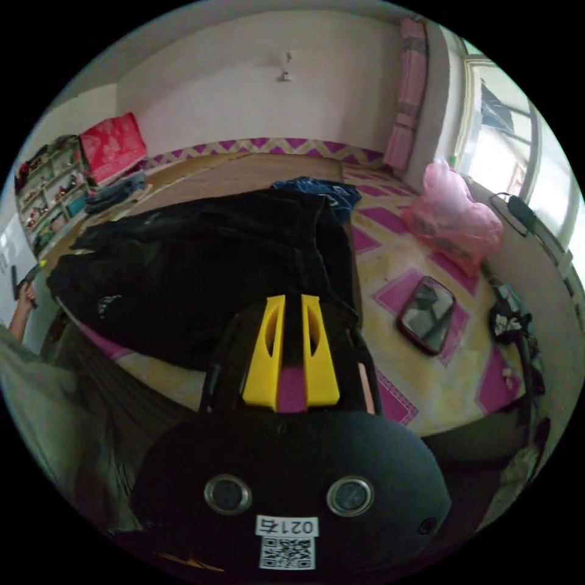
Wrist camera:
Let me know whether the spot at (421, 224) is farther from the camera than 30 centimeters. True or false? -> True.
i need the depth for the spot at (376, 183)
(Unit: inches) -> 44.3
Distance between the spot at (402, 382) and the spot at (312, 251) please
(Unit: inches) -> 12.7
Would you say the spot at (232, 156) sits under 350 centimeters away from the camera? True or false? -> True.
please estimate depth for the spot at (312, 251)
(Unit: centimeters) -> 37.0
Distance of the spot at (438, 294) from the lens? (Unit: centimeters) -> 36.9
